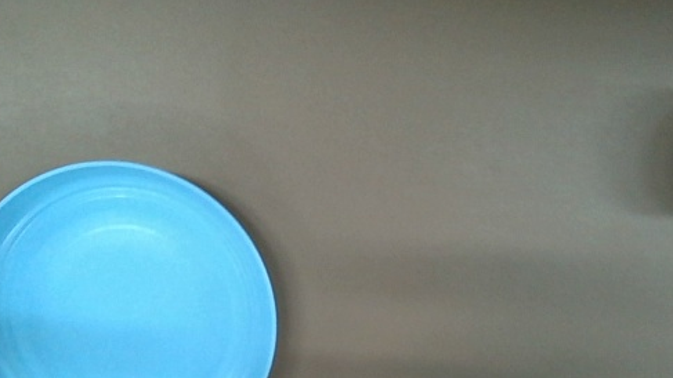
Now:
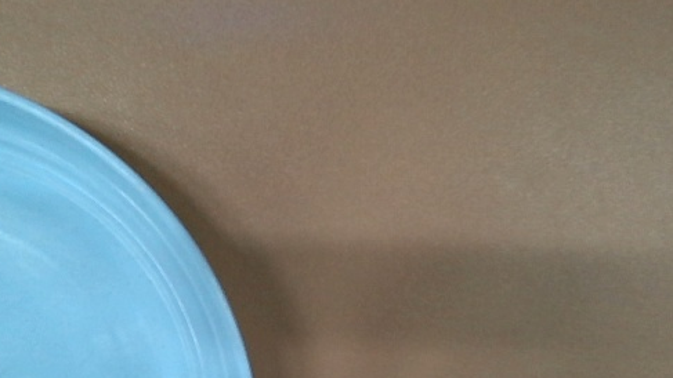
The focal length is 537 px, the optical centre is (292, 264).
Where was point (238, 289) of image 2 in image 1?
[266, 255]
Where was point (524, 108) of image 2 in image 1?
[401, 169]
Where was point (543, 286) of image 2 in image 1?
[413, 253]
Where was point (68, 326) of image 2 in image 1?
[187, 273]
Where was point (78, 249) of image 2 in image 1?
[192, 237]
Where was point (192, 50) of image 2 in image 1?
[244, 144]
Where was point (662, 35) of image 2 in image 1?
[467, 133]
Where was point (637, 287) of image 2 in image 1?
[459, 254]
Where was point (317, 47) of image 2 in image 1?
[302, 142]
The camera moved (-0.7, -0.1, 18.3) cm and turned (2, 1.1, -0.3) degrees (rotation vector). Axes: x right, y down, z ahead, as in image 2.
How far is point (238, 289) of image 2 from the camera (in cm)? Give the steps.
Same point in image 1: (266, 255)
Lens distortion: small
With the camera's turn undone = (266, 255) rotated by (-2, -1.1, 0.3) degrees = (256, 274)
Disparity in x = 256 - 238 = 18 px
Pixels from centre = 256 - 292 = -36 px
Depth = (focal length · move right - pixels from centre · move ahead) / disparity = (537 · (-0.7) - (-36) · 18.3) / 18 = (-375.9 - (-658.8)) / 18 = 282.9 / 18 = 15.7 cm
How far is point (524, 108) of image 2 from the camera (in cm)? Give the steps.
Same point in image 1: (401, 169)
Lens distortion: small
With the camera's turn undone = (401, 169) rotated by (-2, -1.1, 0.3) degrees = (390, 189)
Disparity in x = 390 - 524 = -134 px
Pixels from centre = 390 - 292 = 98 px
Depth = (focal length · move right - pixels from centre · move ahead) / disparity = (537 · (-0.7) - 98 · 18.3) / (-134) = (-375.9 - 1793.4) / (-134) = -2169.3 / (-134) = 16.2 cm
